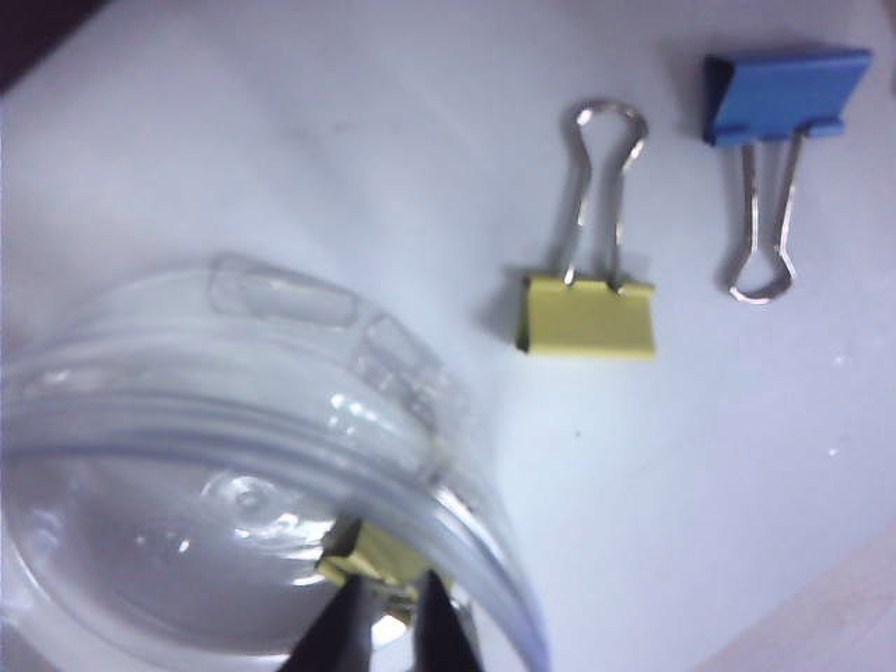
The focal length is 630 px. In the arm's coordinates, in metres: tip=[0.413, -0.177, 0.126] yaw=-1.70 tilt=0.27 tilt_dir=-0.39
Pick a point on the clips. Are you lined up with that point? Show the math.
Clips: pixel (588, 315)
Spot straight below the gripper: (403, 466)
Gap right in the image ≈ 0.036 m
Gap up in the image ≈ 0.035 m
Image right, in the arm's axes = (cos(yaw), sin(yaw)) = (cos(-1.70), sin(-1.70)) = (-0.129, -0.992)
Image up, in the arm's axes = (-sin(yaw), cos(yaw)) = (0.992, -0.129)
Move = gap right × image right + gap up × image up = 0.036 × (-0.129, -0.992) + 0.035 × (0.992, -0.129) = (0.030, -0.040) m
New position = tip + move = (0.413, -0.177) + (0.030, -0.040) = (0.443, -0.217) m
Length of the move = √(0.030² + (-0.040)²) = 0.050 m
Lined up (within 0.02 m)? 0.050 ≥ 0.02, so no
